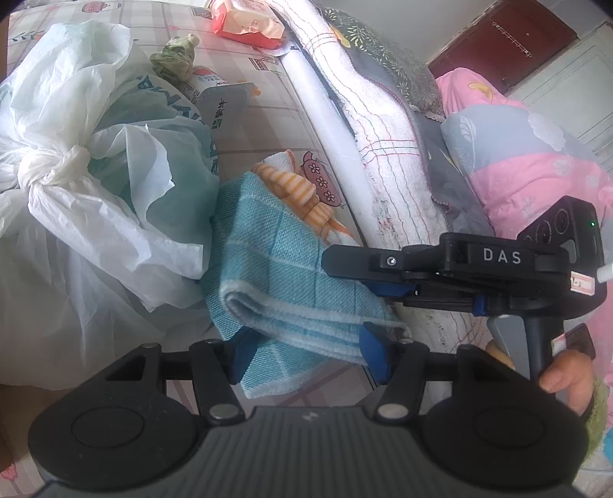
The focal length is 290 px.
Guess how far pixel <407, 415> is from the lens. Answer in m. ~0.058 m
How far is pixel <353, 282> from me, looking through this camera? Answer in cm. ~16.0 cm
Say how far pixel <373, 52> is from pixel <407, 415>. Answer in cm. ~56.9 cm
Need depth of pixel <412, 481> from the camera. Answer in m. ~0.038 m
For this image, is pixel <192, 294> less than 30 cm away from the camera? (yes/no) Yes
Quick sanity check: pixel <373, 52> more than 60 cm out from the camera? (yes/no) No
